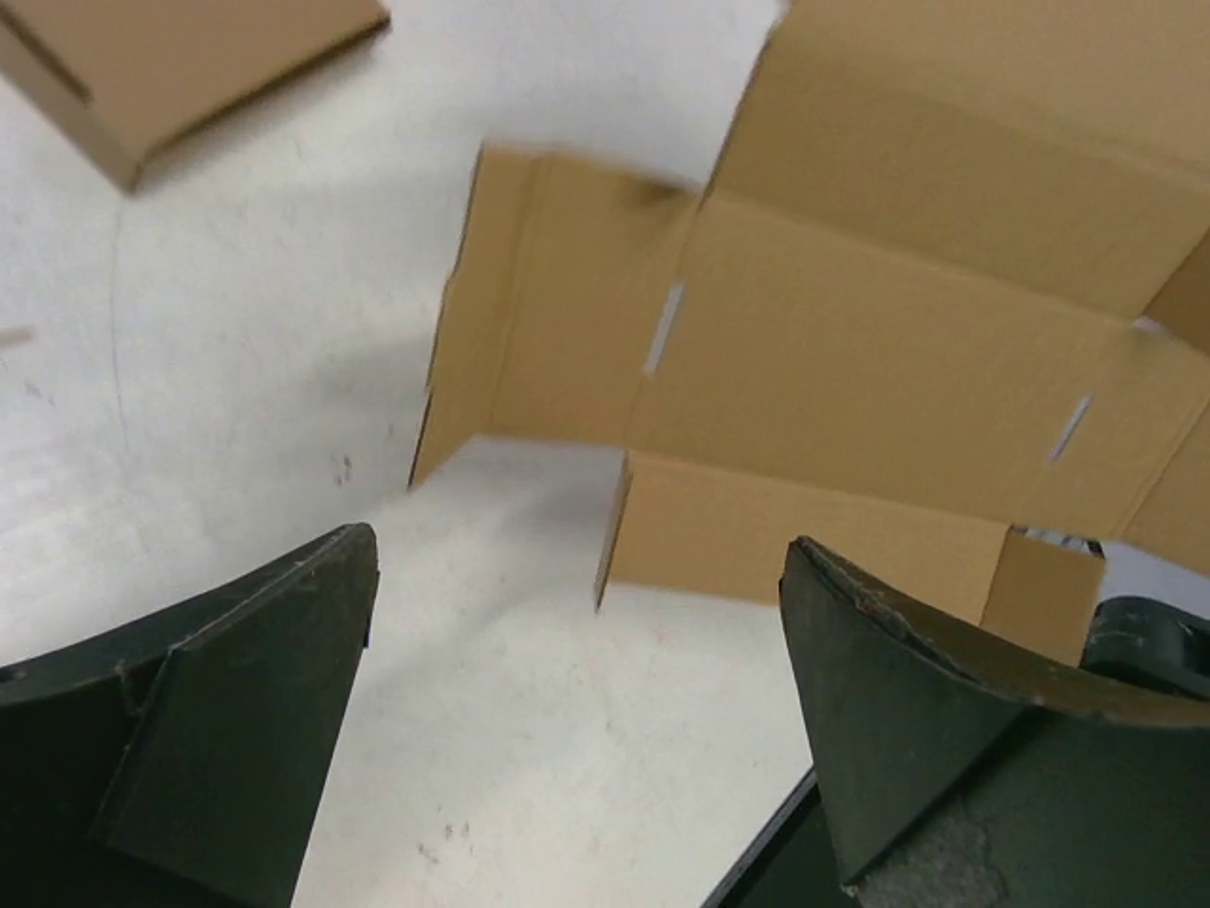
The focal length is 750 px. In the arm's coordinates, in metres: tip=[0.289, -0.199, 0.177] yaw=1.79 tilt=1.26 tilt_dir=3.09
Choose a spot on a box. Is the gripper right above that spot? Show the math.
Box: at (127, 74)
Spot straight below the gripper: (307, 601)
Error right in the image ≈ -0.089 m
Error up in the image ≈ 0.162 m
Image right, in the arm's axes = (cos(yaw), sin(yaw)) = (cos(1.79), sin(1.79)) = (-0.217, 0.976)
Image up, in the arm's axes = (-sin(yaw), cos(yaw)) = (-0.976, -0.217)
Move = error right × image right + error up × image up = -0.089 × (-0.217, 0.976) + 0.162 × (-0.976, -0.217) = (-0.139, -0.122) m
New position = tip + move = (0.289, -0.199) + (-0.139, -0.122) = (0.150, -0.321) m
Distance to move = √((-0.139)² + (-0.122)²) = 0.185 m
Lined up (within 0.02 m)? 0.185 ≥ 0.02, so no
